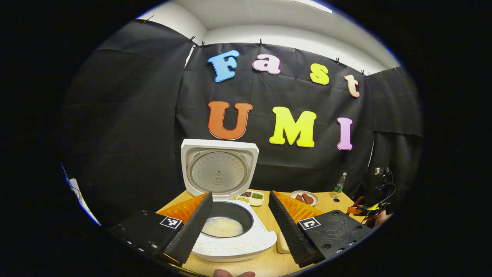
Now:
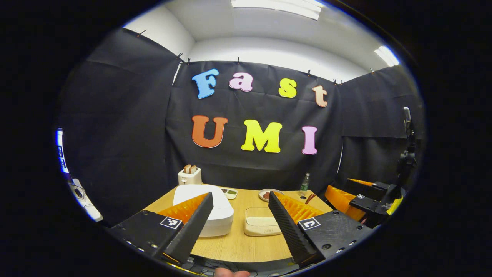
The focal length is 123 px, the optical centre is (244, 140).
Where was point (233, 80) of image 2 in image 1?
[258, 62]
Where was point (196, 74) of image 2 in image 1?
[212, 55]
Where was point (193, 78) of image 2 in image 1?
[209, 60]
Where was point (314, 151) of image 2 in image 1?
[350, 147]
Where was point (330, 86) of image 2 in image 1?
[359, 77]
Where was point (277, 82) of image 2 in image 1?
[308, 66]
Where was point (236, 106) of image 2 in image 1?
[263, 91]
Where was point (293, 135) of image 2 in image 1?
[328, 127]
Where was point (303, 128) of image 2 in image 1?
[339, 120]
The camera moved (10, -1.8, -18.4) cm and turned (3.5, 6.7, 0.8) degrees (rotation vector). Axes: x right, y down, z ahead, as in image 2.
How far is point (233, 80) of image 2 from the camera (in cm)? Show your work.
In image 1: (258, 62)
Lens distortion: too large to triangulate
Depth ≈ 101.2 cm
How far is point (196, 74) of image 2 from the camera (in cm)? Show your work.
In image 1: (212, 55)
Lens distortion: too large to triangulate
Depth ≈ 97.6 cm
